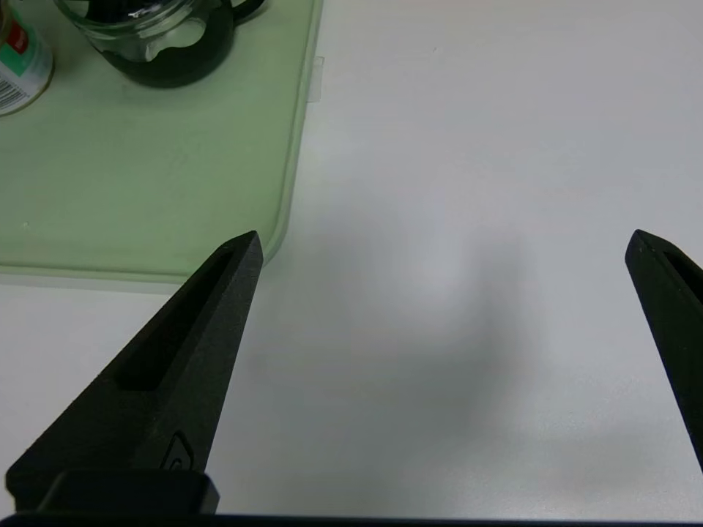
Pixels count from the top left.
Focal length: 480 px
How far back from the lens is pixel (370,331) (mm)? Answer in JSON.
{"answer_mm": 220}

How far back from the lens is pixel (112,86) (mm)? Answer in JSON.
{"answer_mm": 285}

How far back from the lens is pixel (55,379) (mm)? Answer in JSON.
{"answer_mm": 237}

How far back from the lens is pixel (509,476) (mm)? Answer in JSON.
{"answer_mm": 191}

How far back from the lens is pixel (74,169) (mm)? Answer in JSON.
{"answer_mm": 271}

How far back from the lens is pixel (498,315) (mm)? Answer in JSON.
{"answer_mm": 213}

